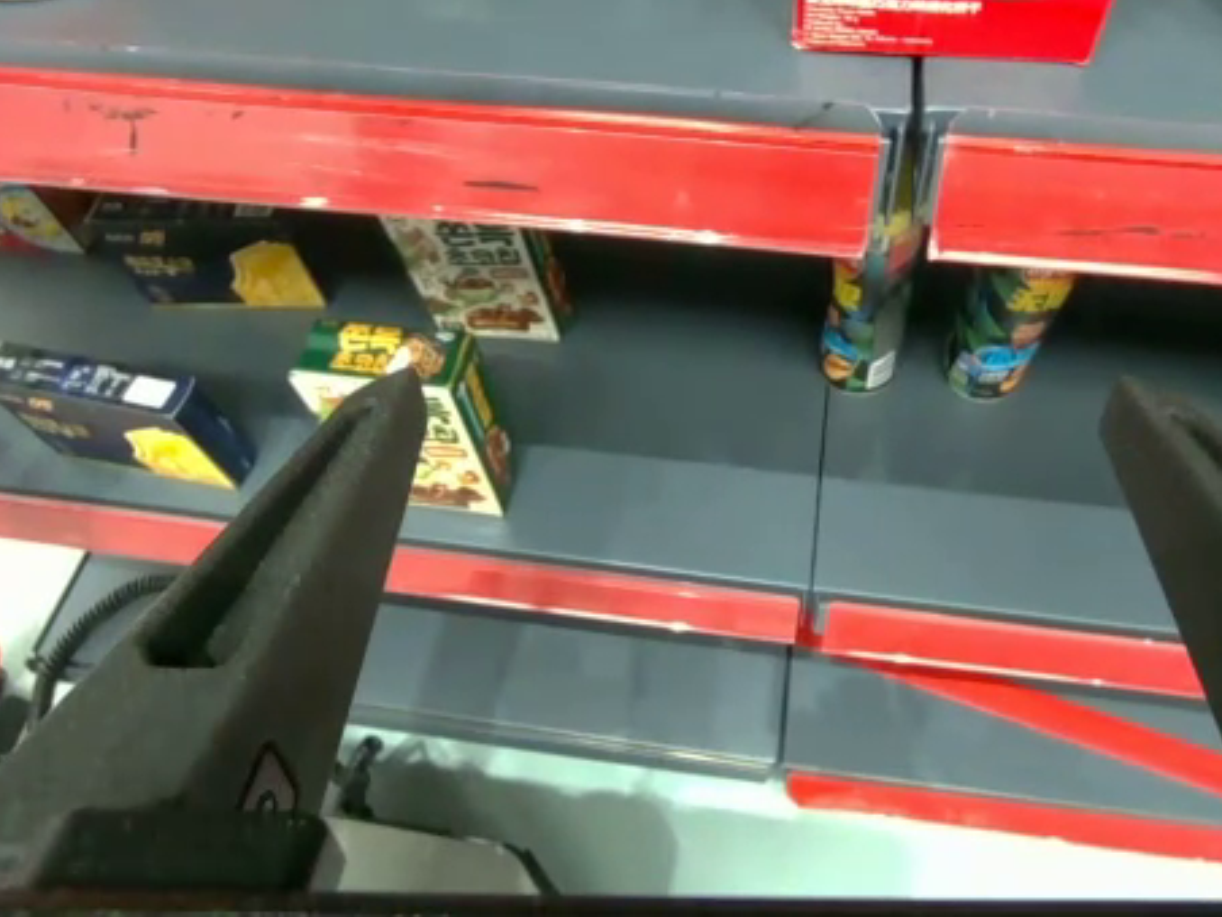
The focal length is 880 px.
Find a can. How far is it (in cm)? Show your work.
Pixel: (1015, 298)
Edges: (964, 307), (1040, 348)
Size in pixels = √((1040 - 964)² + (348 - 307)²) = 86 px
Actual size ≈ 6.2 cm
Depth = focal length · actual size / size in pixels = 880 · 6.2 / 86 = 63.4 cm
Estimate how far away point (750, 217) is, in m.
0.300
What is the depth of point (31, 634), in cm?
99.1
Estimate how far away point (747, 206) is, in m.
0.298
